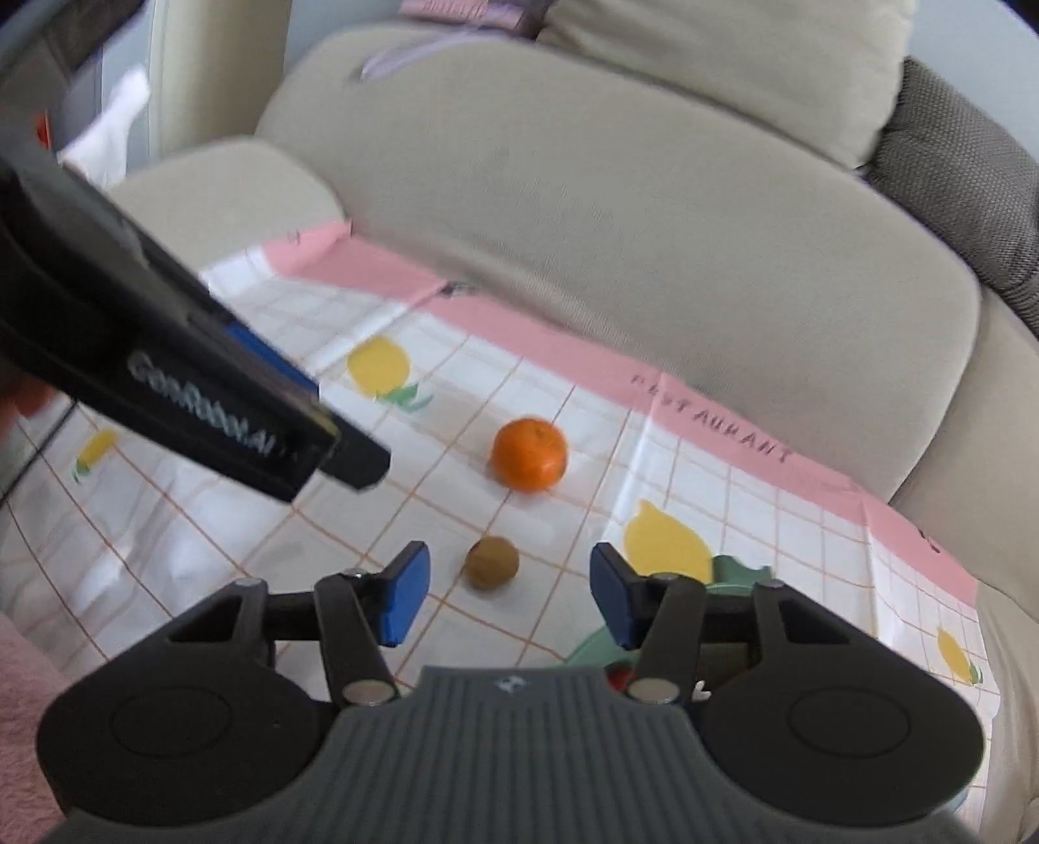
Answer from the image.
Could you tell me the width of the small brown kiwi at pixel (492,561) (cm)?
2.9 cm.
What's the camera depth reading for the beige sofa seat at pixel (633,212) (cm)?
43.4 cm.
